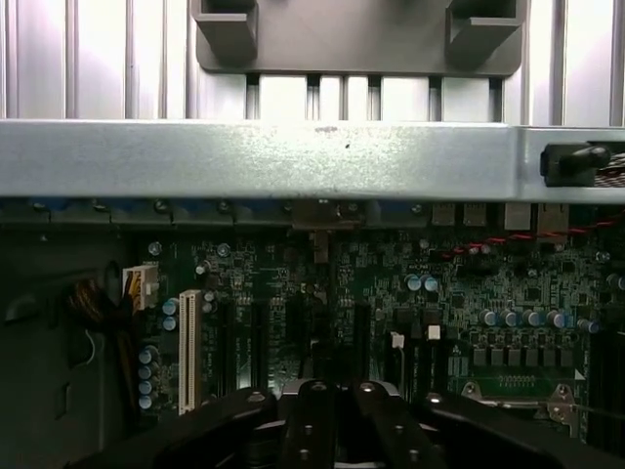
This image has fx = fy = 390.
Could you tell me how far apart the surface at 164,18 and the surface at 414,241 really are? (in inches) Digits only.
8.6

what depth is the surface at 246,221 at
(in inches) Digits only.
4.9

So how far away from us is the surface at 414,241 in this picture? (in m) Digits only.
0.231

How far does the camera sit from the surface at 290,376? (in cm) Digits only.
23.3

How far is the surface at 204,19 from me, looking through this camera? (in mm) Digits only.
209

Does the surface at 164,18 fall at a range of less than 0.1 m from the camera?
No

